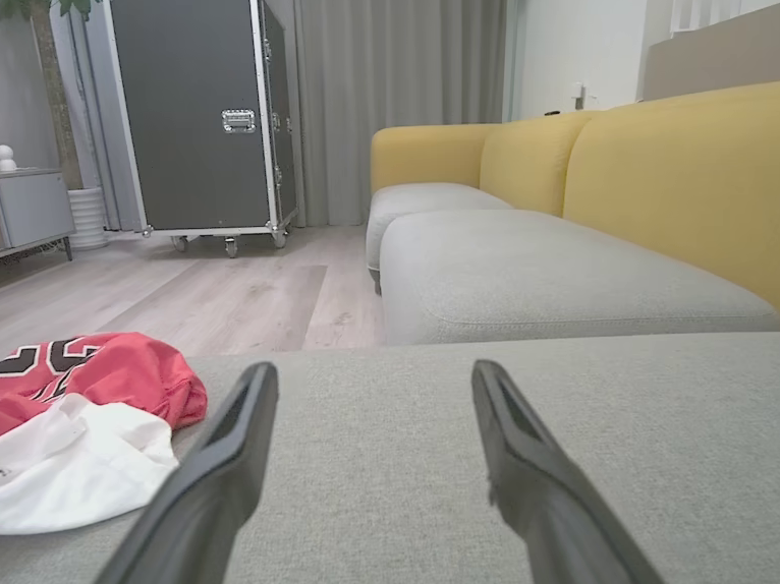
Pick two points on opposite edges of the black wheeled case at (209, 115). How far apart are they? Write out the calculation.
Physical size ≈ 71.7 cm
Endpoints: (129, 129), (269, 106)
Apparent size = √((269 − 129)² + (129 − 106)²) = 142 px
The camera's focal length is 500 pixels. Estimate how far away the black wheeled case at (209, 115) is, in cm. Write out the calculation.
Depth = focal length × physical size / apparent size = 500 × 71.7 / 142 = 252.5 cm
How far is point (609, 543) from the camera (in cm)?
6.5
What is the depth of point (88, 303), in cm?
200.7
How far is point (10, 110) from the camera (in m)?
2.715
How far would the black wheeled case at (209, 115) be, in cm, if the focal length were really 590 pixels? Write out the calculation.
Depth = focal length × physical size / apparent size = 590 × 71.7 / 142 = 297.9 cm
